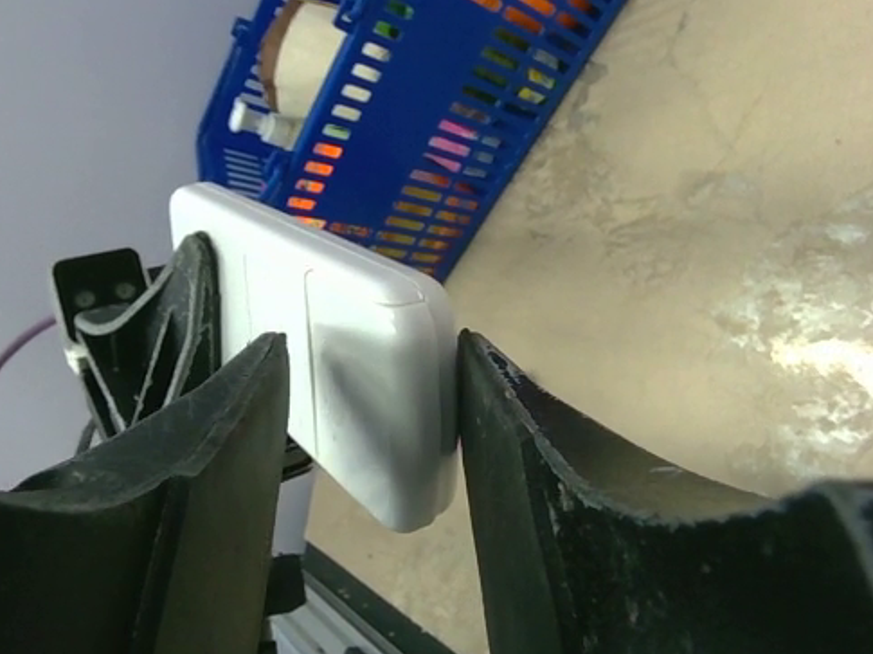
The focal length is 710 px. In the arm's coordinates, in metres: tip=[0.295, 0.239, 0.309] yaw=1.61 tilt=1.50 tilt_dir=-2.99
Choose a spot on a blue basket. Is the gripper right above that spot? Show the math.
Blue basket: at (479, 0)
Spot straight below the gripper: (369, 348)
Offset right in the picture ~ -0.120 m (measured in the arm's xy plane; from this camera angle, the point appears right of the landing spot)
Offset up in the picture ~ 0.348 m
Picture right, in the arm's axes = (cos(yaw), sin(yaw)) = (cos(1.61), sin(1.61)) = (-0.039, 0.999)
Picture up, in the arm's axes = (-sin(yaw), cos(yaw)) = (-0.999, -0.039)
Move = offset right * picture right + offset up * picture up = -0.120 * (-0.039, 0.999) + 0.348 * (-0.999, -0.039) = (-0.343, -0.133) m
Goal = tip + move = (0.295, 0.239) + (-0.343, -0.133) = (-0.048, 0.106) m
Length of the move = sqrt((-0.343)**2 + (-0.133)**2) = 0.368 m
Lined up (within 0.02 m)? 0.368 >= 0.02, so no
